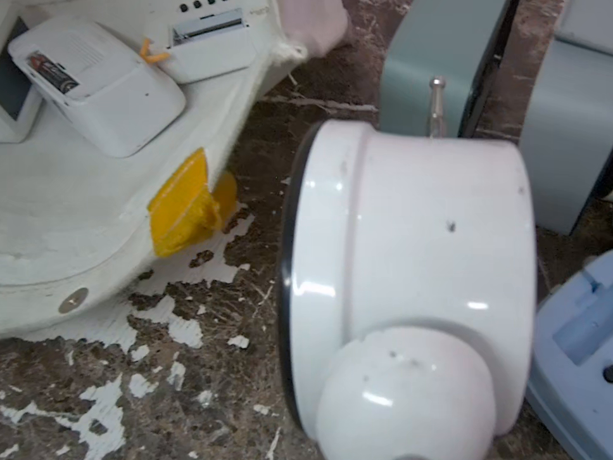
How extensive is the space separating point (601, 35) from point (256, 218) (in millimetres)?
214

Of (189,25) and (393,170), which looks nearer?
(393,170)

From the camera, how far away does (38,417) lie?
0.26 metres

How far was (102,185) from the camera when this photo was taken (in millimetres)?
301

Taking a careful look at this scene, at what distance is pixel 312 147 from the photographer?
0.10 metres

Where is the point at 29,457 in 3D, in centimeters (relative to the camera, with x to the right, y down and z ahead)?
(-13.3, 10.7, 24.7)

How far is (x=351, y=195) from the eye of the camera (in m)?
0.09

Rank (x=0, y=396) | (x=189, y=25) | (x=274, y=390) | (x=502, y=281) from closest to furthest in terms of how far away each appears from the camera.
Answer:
(x=502, y=281) → (x=274, y=390) → (x=0, y=396) → (x=189, y=25)

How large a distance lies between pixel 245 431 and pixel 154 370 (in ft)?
0.20

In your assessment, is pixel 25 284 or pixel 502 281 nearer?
pixel 502 281

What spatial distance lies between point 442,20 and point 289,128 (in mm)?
153

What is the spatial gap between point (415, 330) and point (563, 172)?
0.515ft

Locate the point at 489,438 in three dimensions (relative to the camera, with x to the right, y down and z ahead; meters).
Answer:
(0.035, 0.038, 0.075)

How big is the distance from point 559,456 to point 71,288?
24.5cm

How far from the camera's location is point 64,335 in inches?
10.94

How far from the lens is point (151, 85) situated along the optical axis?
307mm

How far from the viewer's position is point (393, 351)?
0.08 metres

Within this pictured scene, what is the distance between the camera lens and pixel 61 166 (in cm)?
32.0

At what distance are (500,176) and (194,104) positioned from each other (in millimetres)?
281

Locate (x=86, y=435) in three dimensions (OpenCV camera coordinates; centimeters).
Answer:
(-10.8, 9.9, 24.5)

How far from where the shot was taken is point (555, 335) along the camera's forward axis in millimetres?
173

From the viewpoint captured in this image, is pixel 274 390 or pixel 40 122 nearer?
pixel 274 390

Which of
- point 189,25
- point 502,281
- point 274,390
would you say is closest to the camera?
point 502,281
